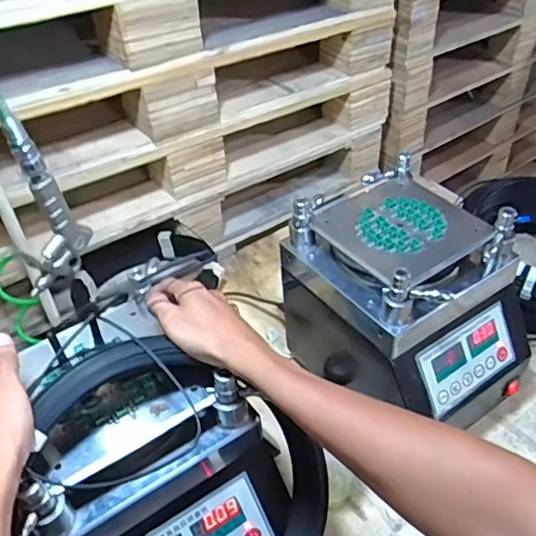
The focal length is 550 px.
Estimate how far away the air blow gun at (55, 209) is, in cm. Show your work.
Edges: (8, 115), (43, 291)
Actual span: about 18.3 cm
Span in the image = sqrt((43 - 8)^2 + (291 - 115)^2) = 179 px
Depth = focal length * actual span / span in the image = 550 * 18.3 / 179 = 56.2 cm
